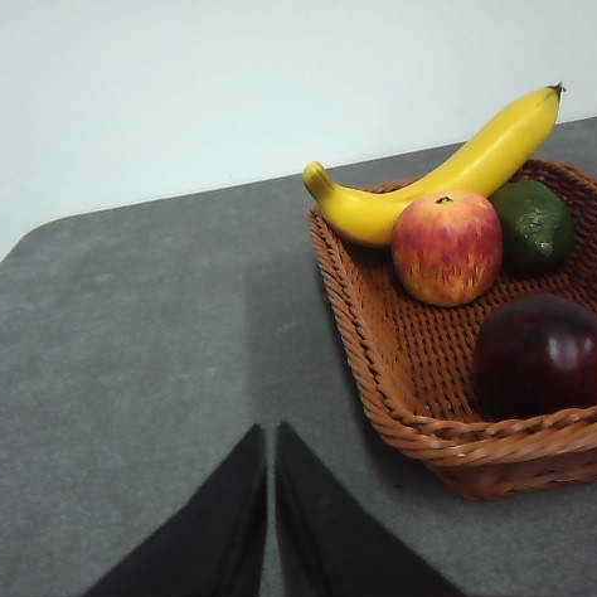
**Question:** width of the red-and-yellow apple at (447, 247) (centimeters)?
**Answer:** 6.8 cm

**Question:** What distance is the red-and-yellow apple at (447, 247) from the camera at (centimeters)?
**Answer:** 34.7 cm

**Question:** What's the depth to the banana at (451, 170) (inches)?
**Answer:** 16.3 in

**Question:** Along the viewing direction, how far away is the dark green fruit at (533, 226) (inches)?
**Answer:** 14.5 in

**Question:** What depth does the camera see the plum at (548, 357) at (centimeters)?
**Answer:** 24.7 cm

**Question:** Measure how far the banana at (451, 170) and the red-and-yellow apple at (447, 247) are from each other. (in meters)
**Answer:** 0.094 m

